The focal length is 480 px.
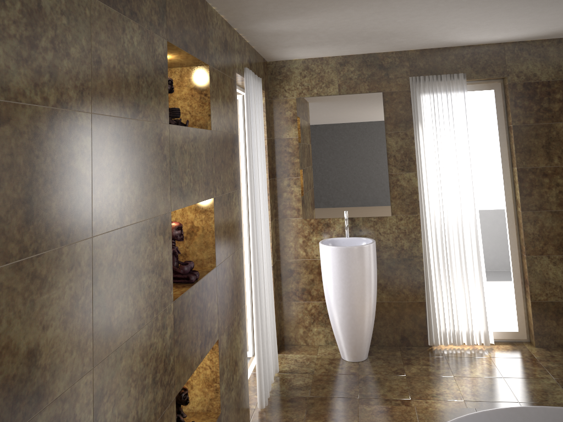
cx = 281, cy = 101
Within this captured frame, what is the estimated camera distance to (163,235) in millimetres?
1852

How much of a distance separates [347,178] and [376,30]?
1.39 m

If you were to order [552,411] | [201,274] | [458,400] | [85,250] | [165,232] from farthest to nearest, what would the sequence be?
[458,400], [552,411], [201,274], [165,232], [85,250]

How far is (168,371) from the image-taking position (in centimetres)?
181

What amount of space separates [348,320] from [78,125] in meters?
3.04

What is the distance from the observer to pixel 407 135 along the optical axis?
4132 millimetres

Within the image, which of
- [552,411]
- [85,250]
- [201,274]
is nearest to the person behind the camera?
[85,250]

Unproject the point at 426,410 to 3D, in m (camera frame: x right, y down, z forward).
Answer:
(0.84, 1.79, 2.75)

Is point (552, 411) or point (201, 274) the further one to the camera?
point (552, 411)

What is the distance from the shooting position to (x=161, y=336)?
1.77m

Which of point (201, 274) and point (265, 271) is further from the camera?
point (265, 271)

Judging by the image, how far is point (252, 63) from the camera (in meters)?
3.74

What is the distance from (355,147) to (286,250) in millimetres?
1094

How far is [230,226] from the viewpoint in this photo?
280 centimetres

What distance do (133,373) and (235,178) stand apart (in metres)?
1.50

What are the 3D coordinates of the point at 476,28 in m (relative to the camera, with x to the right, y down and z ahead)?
(1.46, -0.55, 3.56)

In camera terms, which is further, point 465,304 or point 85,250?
point 465,304

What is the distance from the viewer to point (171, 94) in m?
2.61

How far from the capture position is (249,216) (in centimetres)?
404

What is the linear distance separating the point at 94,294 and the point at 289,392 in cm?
249

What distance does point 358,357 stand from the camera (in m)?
3.70

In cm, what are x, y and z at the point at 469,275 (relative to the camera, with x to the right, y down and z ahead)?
(155, 143, 391)

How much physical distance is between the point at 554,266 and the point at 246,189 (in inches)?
102
